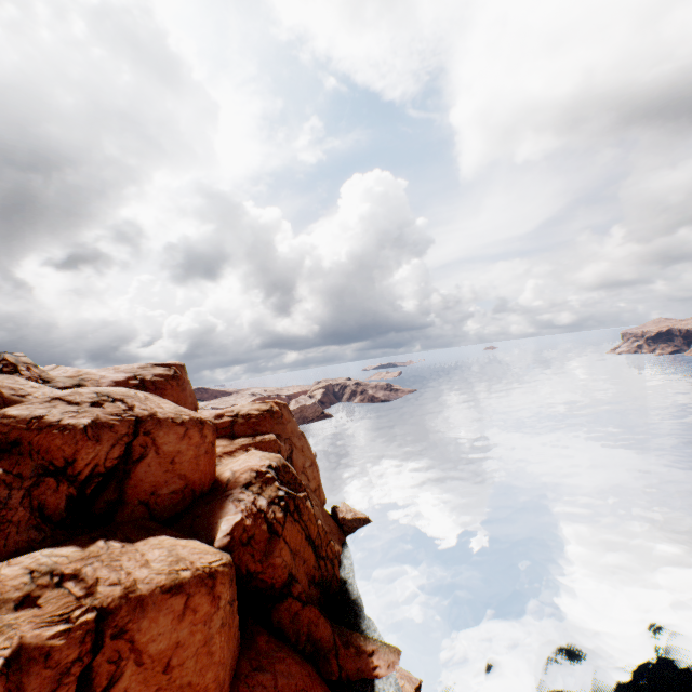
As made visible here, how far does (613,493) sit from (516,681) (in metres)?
35.6

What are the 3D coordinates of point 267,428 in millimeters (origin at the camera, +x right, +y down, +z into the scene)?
(-12383, 13066, 54656)

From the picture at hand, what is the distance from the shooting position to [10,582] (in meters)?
18.0

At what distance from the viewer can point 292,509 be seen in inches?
1368

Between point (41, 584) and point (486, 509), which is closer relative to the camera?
point (41, 584)

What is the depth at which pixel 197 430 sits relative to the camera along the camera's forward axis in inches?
1393

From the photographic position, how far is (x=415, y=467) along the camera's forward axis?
7144 centimetres

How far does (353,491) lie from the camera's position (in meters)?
64.5

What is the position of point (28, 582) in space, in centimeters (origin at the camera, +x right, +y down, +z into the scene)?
(-1677, 1248, 1828)

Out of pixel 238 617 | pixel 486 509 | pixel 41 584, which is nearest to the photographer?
pixel 41 584

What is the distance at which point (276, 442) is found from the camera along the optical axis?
5219cm

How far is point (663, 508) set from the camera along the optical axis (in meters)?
44.8

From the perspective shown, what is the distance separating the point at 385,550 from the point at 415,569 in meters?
5.37

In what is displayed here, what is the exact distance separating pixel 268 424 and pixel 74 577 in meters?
35.9

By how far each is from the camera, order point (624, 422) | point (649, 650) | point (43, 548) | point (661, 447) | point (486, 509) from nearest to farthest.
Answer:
point (43, 548) → point (649, 650) → point (486, 509) → point (661, 447) → point (624, 422)

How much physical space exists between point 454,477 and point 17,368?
208 feet

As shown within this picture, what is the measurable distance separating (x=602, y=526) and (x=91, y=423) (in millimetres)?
57118

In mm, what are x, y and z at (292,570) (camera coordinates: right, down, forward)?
(-4800, 20122, 31031)

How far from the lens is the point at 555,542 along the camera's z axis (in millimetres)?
41469

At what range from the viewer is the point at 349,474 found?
73312 mm

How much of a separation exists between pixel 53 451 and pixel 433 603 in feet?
120

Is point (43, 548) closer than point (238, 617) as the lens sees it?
Yes

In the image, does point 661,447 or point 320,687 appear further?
point 661,447
